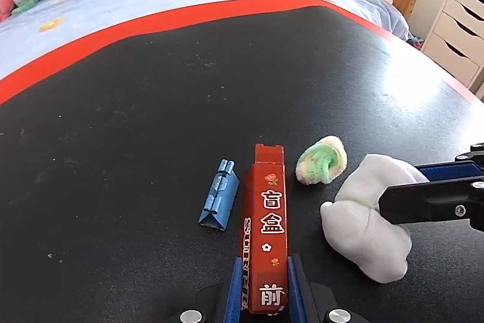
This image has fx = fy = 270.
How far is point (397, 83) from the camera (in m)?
0.266
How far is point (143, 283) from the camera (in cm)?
12.0
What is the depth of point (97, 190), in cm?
14.3
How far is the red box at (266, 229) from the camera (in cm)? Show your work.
Real size ≈ 2.2 cm
Endpoints: (242, 229), (286, 229)
Apparent size = 286 - 242 = 44 px
Depth = focal length × real size / apparent size = 270 × 2.2 / 44 = 13.5 cm
